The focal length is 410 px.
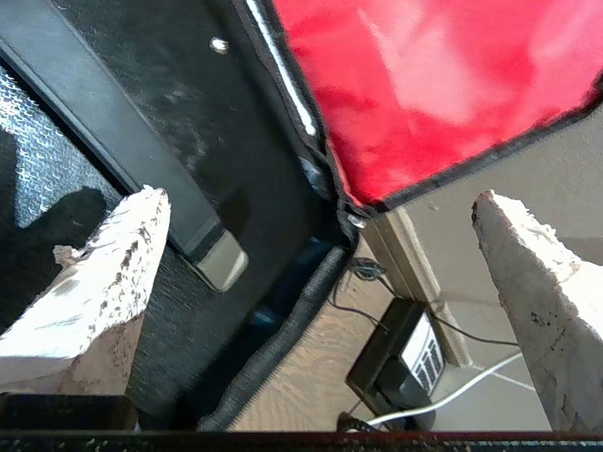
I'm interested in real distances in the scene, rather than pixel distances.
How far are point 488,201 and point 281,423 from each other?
46.8cm

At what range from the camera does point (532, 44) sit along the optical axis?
0.731ft

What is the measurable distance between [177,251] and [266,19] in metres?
0.135

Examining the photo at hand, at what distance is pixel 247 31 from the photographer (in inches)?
8.83

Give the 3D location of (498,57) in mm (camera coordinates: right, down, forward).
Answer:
(109, -94, 226)

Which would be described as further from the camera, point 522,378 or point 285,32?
point 522,378

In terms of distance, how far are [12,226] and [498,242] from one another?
17.0 centimetres

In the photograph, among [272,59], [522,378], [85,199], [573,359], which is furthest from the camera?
[522,378]

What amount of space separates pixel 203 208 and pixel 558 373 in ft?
0.542

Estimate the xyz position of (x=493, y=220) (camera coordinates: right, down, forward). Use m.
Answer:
(0.051, -0.002, 0.109)

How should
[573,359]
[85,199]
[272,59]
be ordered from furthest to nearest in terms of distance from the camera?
[272,59] > [85,199] > [573,359]

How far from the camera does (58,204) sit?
16.3cm

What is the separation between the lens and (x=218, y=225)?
21.6 centimetres

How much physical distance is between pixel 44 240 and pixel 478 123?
24.0 cm

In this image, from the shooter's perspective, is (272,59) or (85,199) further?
(272,59)

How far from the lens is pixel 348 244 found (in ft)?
0.925

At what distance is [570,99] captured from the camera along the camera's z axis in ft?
0.805

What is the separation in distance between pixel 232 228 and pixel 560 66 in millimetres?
209

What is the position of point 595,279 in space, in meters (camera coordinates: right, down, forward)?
(0.062, 0.011, 0.086)

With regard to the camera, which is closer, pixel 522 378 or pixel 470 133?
pixel 470 133

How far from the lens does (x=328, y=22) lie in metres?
0.223

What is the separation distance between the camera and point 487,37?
0.220 meters

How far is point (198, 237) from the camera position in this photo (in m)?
0.207
